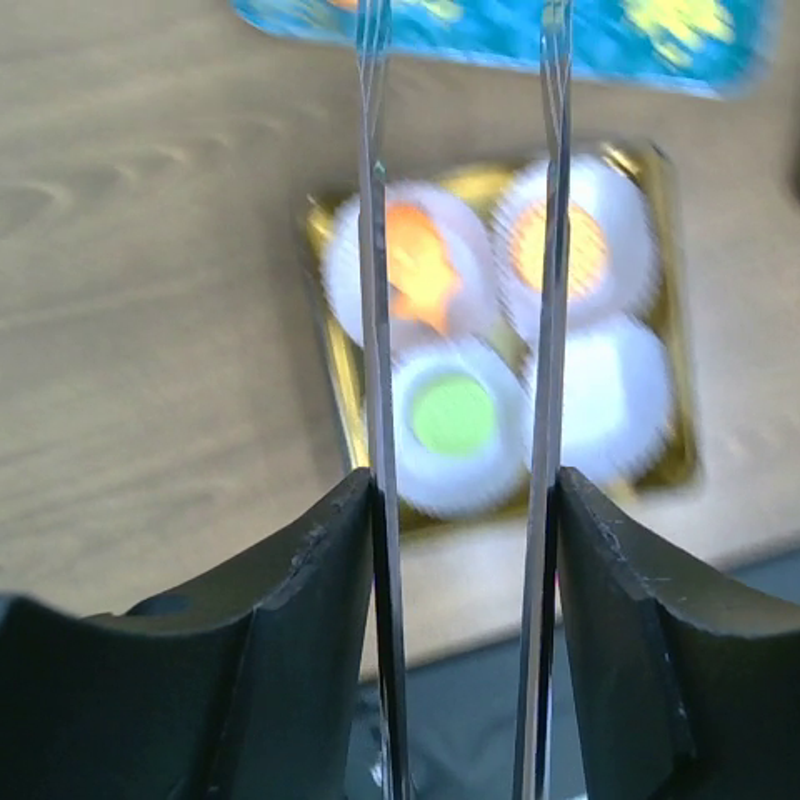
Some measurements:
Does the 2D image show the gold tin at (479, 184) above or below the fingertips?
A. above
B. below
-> A
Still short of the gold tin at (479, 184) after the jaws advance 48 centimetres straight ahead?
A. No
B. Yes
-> A
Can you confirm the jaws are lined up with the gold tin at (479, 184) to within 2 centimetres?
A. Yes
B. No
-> B
